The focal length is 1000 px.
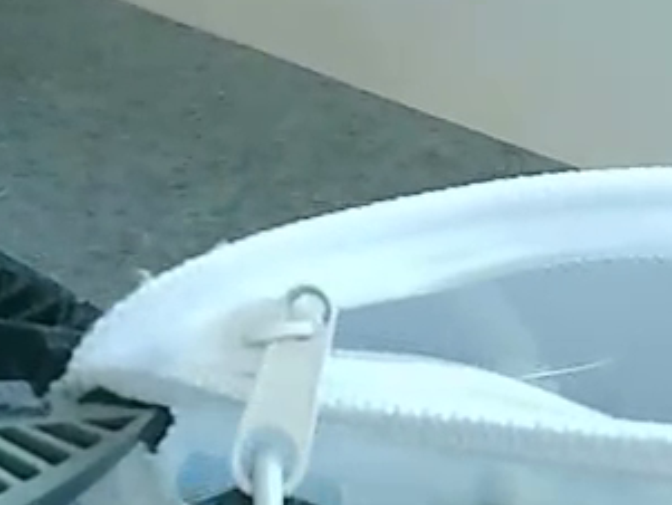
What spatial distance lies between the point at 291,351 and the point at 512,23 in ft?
1.439

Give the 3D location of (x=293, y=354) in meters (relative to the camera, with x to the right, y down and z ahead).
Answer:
(-0.005, 0.013, 0.129)

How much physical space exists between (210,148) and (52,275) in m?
0.137

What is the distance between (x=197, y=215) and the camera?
1.593 feet

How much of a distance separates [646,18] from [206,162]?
23.0 centimetres

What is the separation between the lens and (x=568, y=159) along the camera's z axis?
0.559 metres

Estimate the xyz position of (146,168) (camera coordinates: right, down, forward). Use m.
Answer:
(-0.098, -0.043, 0.522)

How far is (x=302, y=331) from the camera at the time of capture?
5.11 inches

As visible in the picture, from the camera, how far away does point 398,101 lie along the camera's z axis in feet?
1.980

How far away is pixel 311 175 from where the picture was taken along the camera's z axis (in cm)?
52.4

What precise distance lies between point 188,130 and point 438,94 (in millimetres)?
144

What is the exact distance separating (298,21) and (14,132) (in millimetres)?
180

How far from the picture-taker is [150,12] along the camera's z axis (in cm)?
69.4

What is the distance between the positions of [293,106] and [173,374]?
1.531ft

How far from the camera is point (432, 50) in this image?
570 mm

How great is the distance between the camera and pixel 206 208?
0.490m

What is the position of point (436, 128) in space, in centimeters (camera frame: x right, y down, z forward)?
(5.7, -7.0, 57.9)

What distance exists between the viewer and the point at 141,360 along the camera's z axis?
0.135m
